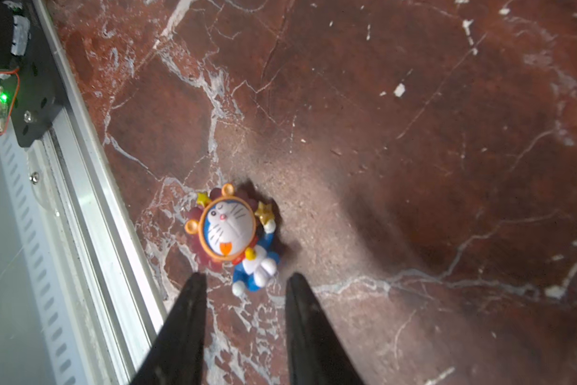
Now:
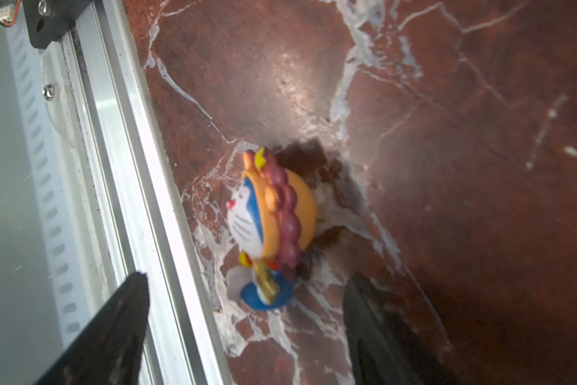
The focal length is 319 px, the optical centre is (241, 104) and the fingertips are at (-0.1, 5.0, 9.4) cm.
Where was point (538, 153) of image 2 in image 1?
[292, 145]
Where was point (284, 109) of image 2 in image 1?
[186, 152]
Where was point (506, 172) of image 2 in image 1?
[283, 157]
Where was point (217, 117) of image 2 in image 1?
[151, 166]
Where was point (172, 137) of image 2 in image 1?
[125, 187]
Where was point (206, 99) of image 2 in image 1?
[143, 156]
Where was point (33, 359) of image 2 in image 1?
out of view
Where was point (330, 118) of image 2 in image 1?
[208, 151]
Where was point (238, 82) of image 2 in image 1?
[160, 142]
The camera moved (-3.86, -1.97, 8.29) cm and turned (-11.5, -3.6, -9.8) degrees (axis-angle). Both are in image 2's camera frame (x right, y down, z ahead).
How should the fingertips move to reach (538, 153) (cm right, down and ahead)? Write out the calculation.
In image 1: (292, 145)
Lens distortion: small
With the camera's turn undone = (292, 145) rotated by (11.5, 3.6, 9.8) degrees = (310, 91)
Parallax in x = 310 − 538 = -228 px
Pixels from centre = 310 − 241 = 69 px
Depth = (focal length × move right − pixels from centre × move ahead) / parallax = (319 × (-3.86) − 69 × 8.29) / (-228) = (-1231.34 − 572.01) / (-228) = -1803.35 / (-228) = 7.9 cm
Right of the camera = (x − centre x) × depth / focal length = (538 − 241) × 7.9 / 319 = 7.4 cm
Down from the camera = (y − centre y) × depth / focal length = (153 − 104) × 7.9 / 319 = 1.2 cm
Offset = (right, down, depth) − fingertips = (7.4, 1.2, 7.9) − (-0.1, 5.0, 9.4) = (7.5, -3.8, -1.5) cm
Between the fingers? no
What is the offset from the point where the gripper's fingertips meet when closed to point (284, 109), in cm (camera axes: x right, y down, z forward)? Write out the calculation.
In image 1: (186, 152)
Lens distortion: small
With the camera's turn undone = (186, 152) rotated by (11.5, 3.6, 9.8) degrees = (205, 80)
Parallax in x = 205 − 284 = -79 px
Pixels from centre = 205 − 241 = -36 px
Depth = (focal length × move right − pixels from centre × move ahead) / parallax = (319 × (-3.86) − (-36) × 8.29) / (-79) = (-1231.34 − (-298.44)) / (-79) = -932.9 / (-79) = 11.8 cm
Right of the camera = (x − centre x) × depth / focal length = (284 − 241) × 11.8 / 319 = 1.6 cm
Down from the camera = (y − centre y) × depth / focal length = (109 − 104) × 11.8 / 319 = 0.2 cm
Offset = (right, down, depth) − fingertips = (1.6, 0.2, 11.8) − (-0.1, 5.0, 9.4) = (1.7, -4.8, 2.4) cm
Between the fingers? no
